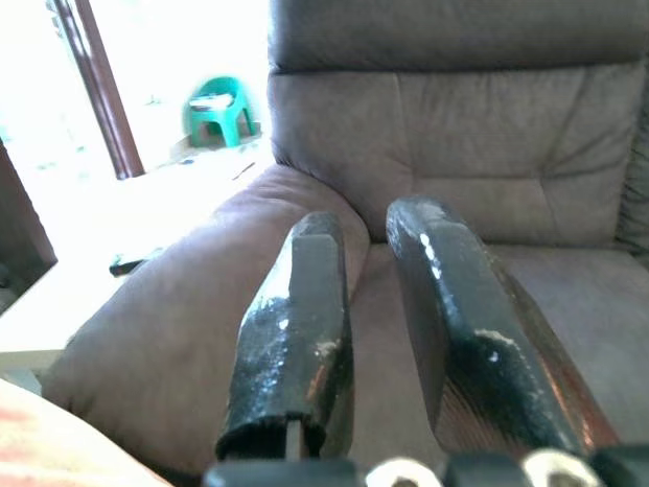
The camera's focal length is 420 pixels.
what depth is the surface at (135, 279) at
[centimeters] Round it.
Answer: 51 cm
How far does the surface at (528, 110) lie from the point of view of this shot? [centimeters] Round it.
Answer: 72 cm
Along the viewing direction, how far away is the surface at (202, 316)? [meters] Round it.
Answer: 0.45 m
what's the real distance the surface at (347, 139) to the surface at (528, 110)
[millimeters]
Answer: 320 mm
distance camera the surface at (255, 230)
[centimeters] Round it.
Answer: 61 cm
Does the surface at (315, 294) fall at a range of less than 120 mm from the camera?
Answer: yes
